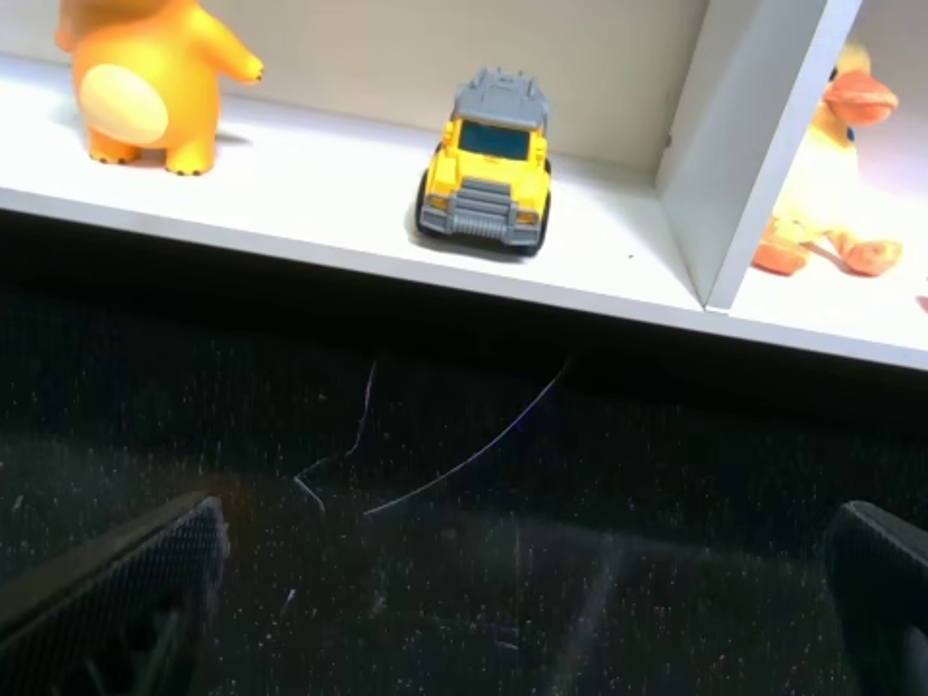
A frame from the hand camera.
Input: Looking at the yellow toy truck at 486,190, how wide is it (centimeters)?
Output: 5.3
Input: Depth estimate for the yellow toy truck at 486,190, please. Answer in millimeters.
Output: 283
